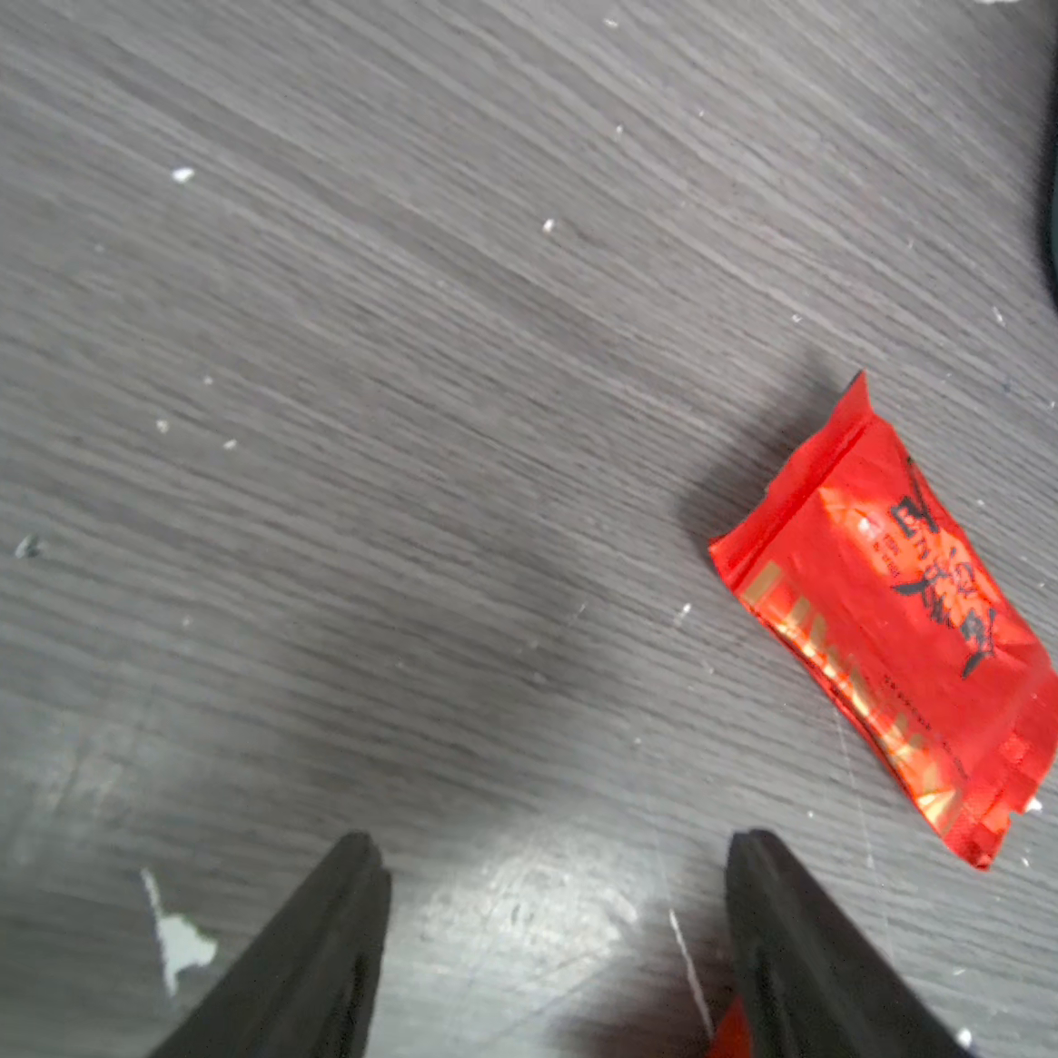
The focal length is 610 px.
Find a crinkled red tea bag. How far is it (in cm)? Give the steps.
Position in the image: (853, 565)
Endpoints: (784, 467), (1044, 775)
Size in pixels = sqrt((1044 - 784)^2 + (775 - 467)^2) = 403 px
Physical size: about 8.9 cm
Depth = focal length * physical size / size in pixels = 610 * 8.9 / 403 = 13.5 cm
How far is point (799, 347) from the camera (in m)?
0.147
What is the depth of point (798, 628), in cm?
12.5
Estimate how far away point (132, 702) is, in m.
0.103
